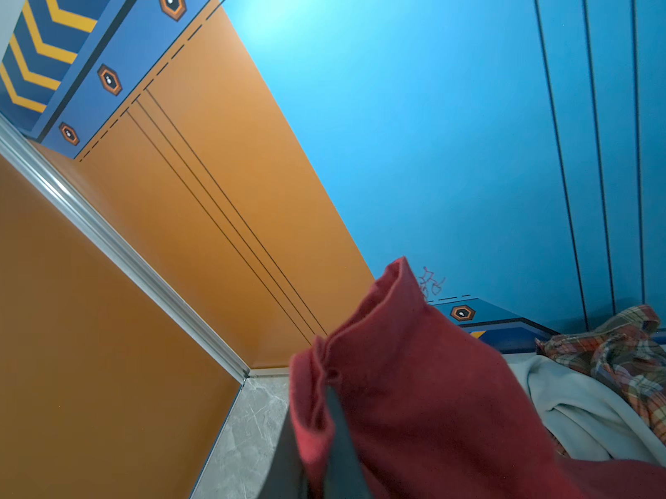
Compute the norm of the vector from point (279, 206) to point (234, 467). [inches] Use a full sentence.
Between point (279, 206) and point (234, 467), the distance is 25.1 inches.
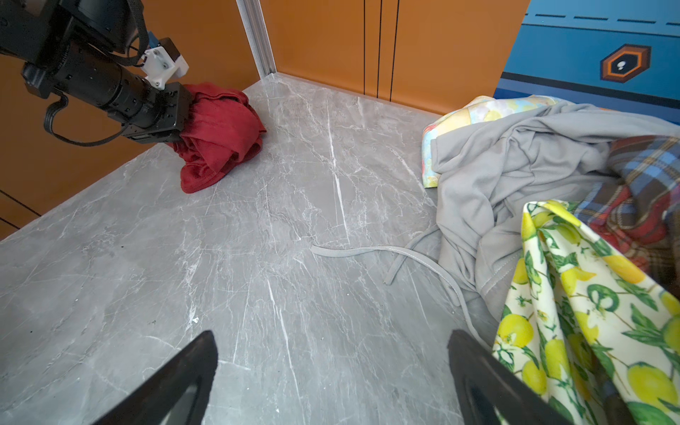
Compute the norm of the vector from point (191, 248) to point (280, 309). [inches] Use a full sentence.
Between point (191, 248) and point (280, 309), the distance is 6.7 inches.
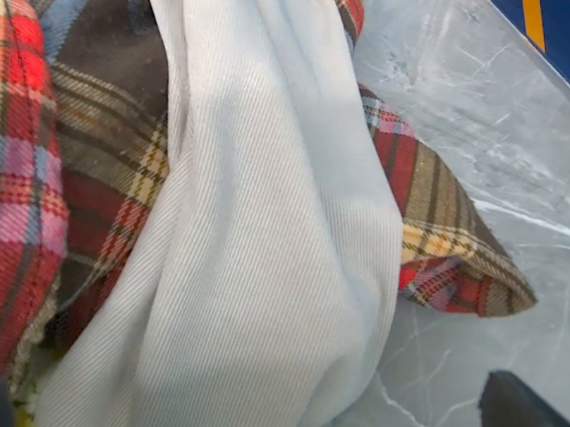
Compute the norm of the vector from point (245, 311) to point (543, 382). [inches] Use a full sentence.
Between point (245, 311) and point (543, 382), the distance is 5.1 inches.
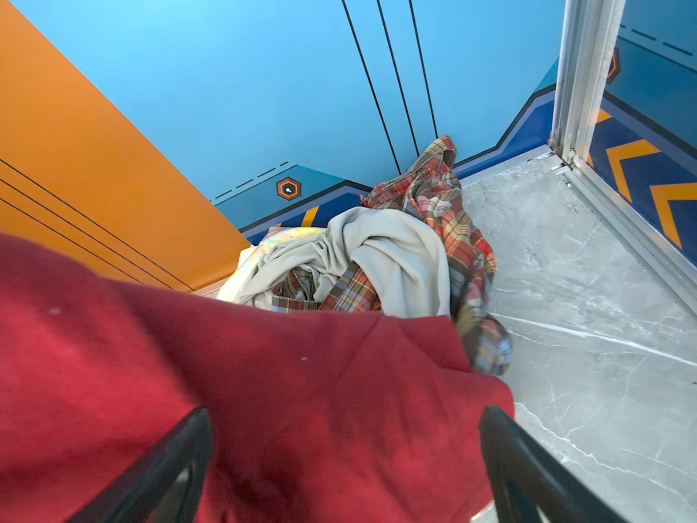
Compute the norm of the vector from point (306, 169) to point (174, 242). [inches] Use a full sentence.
Between point (306, 169) and point (174, 242), the distance is 12.0 inches.
